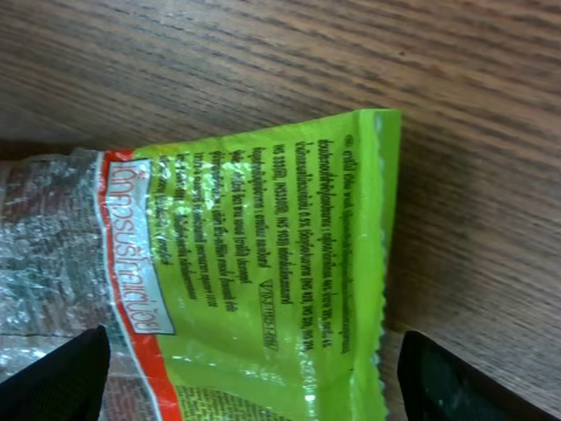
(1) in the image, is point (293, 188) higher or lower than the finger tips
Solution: higher
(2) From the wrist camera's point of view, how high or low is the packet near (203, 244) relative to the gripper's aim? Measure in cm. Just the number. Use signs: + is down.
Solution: -3
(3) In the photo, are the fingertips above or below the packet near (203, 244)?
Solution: below
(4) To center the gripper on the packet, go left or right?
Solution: left
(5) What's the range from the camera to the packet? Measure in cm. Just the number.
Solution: 9
